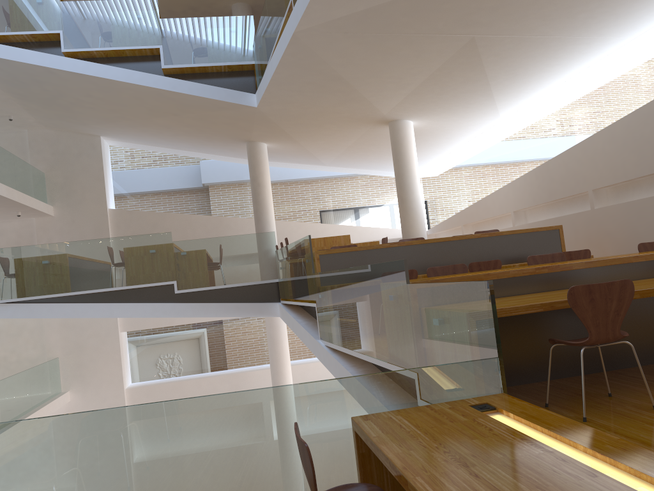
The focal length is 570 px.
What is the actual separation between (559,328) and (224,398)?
2.48 metres

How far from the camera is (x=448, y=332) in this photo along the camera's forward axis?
3.28m

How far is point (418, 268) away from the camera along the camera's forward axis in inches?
268

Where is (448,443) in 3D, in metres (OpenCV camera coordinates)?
(0.44, 0.72, 2.07)

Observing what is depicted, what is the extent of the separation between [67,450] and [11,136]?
12299 mm

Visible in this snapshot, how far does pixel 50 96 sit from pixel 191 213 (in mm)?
4174

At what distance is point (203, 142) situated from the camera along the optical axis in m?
12.5

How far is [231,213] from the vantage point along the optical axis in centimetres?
1370

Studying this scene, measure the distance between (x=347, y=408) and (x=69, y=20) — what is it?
28.1 feet

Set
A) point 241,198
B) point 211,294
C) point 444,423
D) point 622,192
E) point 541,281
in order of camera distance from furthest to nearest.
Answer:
point 241,198 → point 211,294 → point 622,192 → point 541,281 → point 444,423

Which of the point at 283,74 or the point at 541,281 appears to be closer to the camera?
the point at 541,281

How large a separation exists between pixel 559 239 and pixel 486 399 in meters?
5.06

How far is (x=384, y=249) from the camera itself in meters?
6.76

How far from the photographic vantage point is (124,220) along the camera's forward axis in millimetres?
13049

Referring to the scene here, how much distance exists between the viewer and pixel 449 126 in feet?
33.6

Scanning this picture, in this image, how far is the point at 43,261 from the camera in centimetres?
851

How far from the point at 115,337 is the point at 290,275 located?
6.57 metres

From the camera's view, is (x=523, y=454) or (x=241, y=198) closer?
(x=523, y=454)

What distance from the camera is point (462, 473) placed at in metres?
1.76

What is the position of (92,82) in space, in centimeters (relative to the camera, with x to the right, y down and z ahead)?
(-378, -264, 915)

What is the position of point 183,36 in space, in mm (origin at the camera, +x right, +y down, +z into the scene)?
(-2309, -3359, 9123)

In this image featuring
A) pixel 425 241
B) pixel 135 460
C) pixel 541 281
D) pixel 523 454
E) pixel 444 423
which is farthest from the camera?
pixel 425 241

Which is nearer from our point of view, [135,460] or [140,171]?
[135,460]
